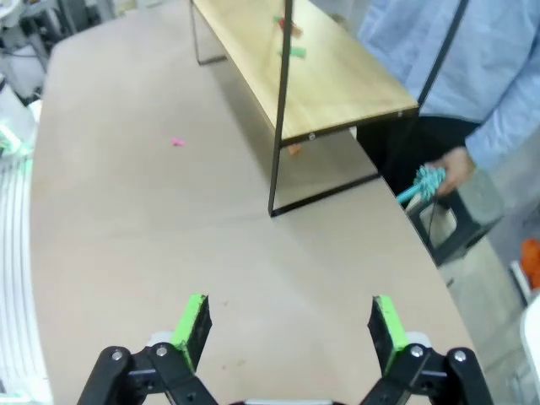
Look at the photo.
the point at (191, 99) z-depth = 566 mm
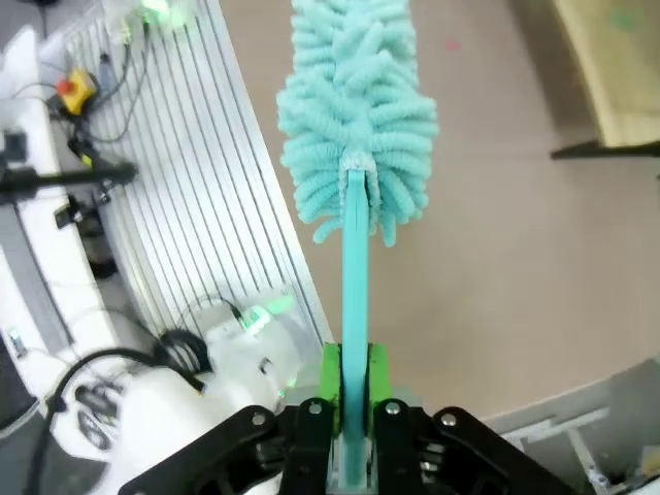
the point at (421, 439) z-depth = 99 mm
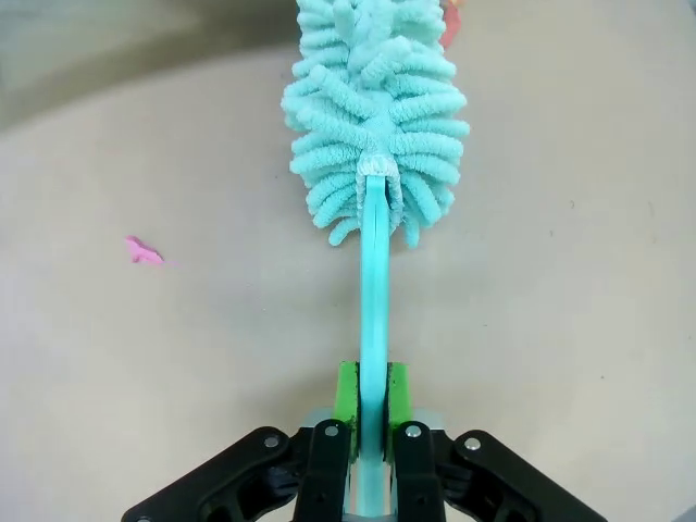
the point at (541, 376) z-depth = 188 mm
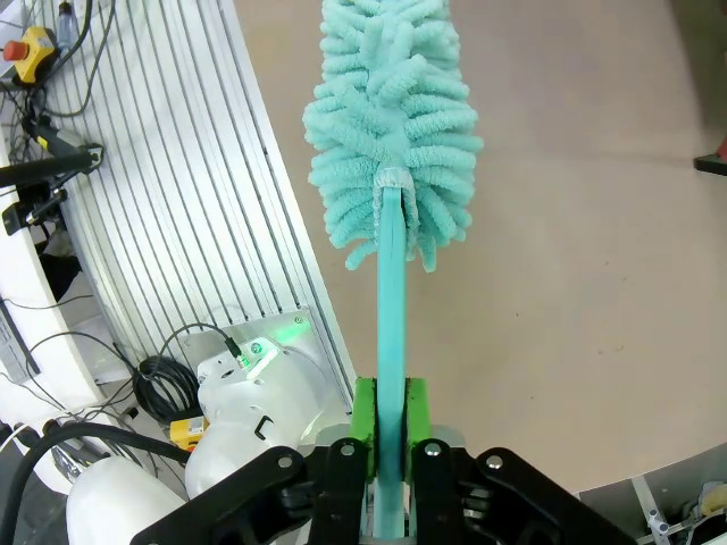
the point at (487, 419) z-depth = 417 mm
